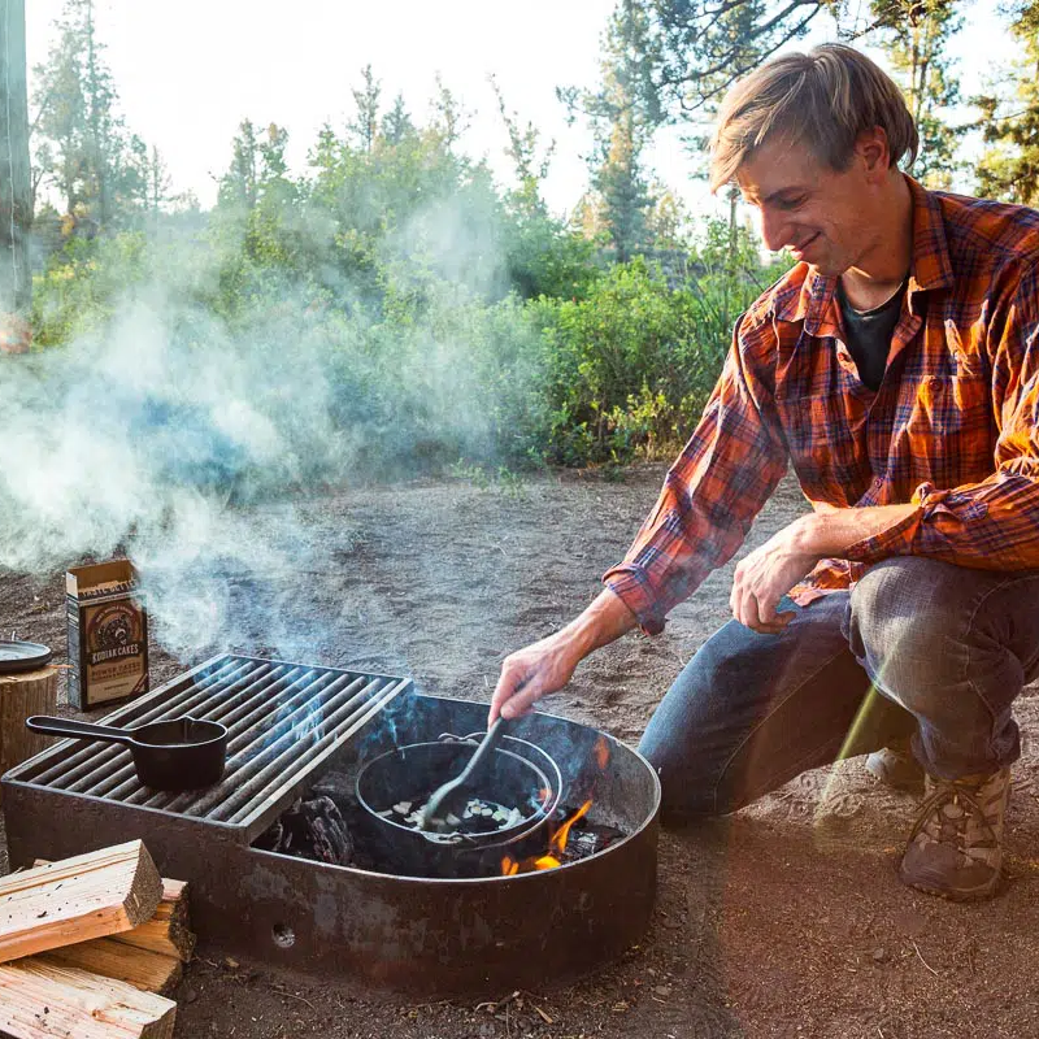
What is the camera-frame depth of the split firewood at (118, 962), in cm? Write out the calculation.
Edge pixels: (50, 951), (176, 986)
Physical size across the view ≈ 25.6 cm
Size in pixels = sqrt((176 - 50)^2 + (986 - 951)^2) = 131 px
Focal length ≈ 980 px
Depth = focal length * physical size / size in pixels = 980 * 25.6 / 131 = 191.5 cm
